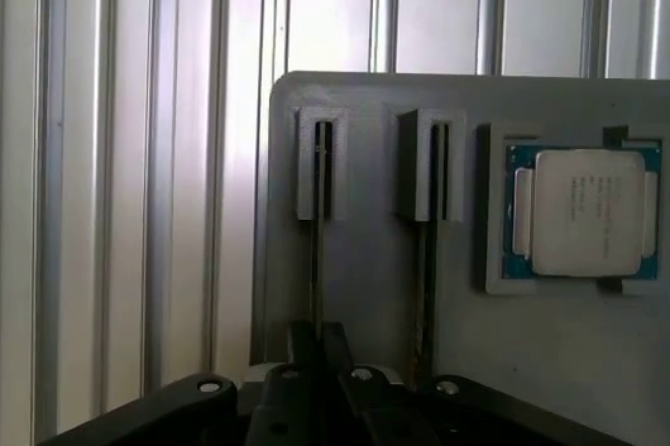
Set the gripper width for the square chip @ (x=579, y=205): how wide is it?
around 5.2 cm
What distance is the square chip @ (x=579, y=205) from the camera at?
around 16.5 cm
